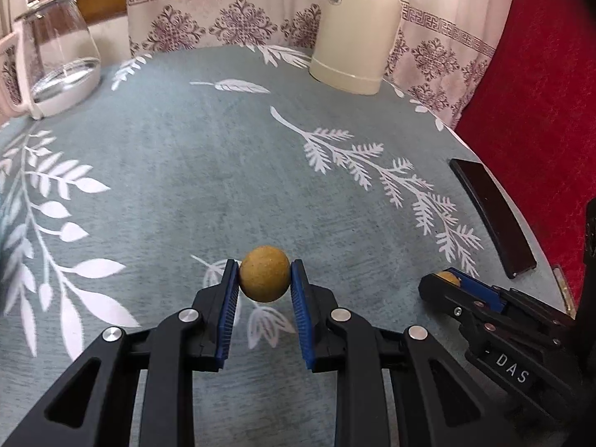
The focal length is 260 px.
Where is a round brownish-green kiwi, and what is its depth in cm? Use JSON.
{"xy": [266, 266], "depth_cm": 11.3}
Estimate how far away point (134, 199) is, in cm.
18.5
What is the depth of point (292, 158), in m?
0.228
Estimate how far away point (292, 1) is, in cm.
44.1
